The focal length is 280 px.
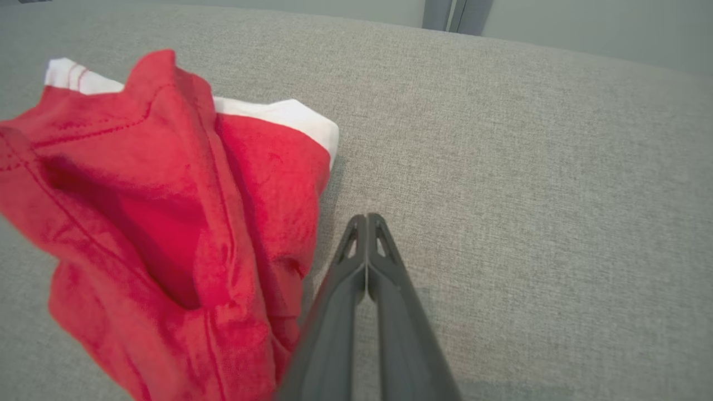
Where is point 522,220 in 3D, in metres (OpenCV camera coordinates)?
(0.096, 0.012, 0.157)

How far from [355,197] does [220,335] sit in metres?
0.10

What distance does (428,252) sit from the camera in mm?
152

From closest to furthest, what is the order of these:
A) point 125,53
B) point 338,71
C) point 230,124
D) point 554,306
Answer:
point 230,124 → point 554,306 → point 338,71 → point 125,53

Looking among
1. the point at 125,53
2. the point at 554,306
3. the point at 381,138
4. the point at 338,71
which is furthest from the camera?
the point at 125,53

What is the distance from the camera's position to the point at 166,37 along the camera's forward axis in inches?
9.48

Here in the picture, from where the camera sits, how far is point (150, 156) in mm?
98

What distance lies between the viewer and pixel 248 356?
87 mm

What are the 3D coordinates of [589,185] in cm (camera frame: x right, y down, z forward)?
(14.1, -0.9, 16.3)

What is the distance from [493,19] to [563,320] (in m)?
0.52

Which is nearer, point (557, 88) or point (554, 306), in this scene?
point (554, 306)

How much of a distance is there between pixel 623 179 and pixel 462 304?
0.428 feet

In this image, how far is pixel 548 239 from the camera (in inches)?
5.98

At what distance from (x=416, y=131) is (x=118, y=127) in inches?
6.08

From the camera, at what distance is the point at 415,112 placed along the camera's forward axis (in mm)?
190

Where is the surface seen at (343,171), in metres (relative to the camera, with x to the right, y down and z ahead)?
(-0.008, -0.018, 0.173)

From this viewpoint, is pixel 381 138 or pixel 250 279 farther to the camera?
pixel 381 138

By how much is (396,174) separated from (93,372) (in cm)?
20.3

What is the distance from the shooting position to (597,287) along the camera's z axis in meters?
0.14

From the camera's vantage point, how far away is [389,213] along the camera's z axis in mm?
161

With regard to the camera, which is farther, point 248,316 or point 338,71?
point 338,71

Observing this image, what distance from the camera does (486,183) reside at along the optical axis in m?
0.17

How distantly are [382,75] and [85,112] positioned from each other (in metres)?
0.17
